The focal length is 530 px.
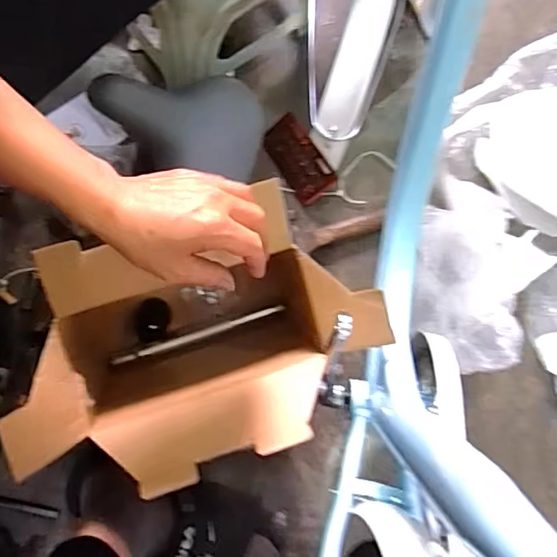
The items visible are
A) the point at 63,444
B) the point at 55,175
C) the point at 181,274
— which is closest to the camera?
the point at 55,175

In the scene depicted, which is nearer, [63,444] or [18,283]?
[63,444]

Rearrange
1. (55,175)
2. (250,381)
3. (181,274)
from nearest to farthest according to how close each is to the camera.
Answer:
1. (55,175)
2. (181,274)
3. (250,381)

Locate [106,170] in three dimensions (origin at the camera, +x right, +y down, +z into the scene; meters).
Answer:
(-0.136, -0.085, 0.392)

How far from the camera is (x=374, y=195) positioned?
0.819 meters

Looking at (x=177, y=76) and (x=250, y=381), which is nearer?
(x=250, y=381)

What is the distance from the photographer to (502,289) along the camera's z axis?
2.563ft

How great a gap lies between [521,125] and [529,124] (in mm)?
11

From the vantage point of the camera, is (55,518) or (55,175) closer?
(55,175)

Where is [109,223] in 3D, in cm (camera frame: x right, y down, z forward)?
(-12.7, -4.2, 38.3)

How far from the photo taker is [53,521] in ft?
2.380

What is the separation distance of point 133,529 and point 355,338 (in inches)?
13.21

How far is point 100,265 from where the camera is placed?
50.5 cm

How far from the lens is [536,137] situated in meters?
0.807

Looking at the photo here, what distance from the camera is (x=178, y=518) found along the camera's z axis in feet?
2.139

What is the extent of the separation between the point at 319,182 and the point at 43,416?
1.565ft

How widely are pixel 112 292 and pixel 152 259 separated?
0.471ft

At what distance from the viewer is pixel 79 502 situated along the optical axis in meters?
0.673

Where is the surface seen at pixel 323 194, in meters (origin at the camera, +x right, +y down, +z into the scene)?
(0.067, -0.132, 0.808)

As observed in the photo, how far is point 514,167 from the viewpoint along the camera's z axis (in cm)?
83.0

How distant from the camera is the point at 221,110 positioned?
0.670 metres

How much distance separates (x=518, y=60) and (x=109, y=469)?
0.866 m

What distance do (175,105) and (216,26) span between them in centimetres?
11.5
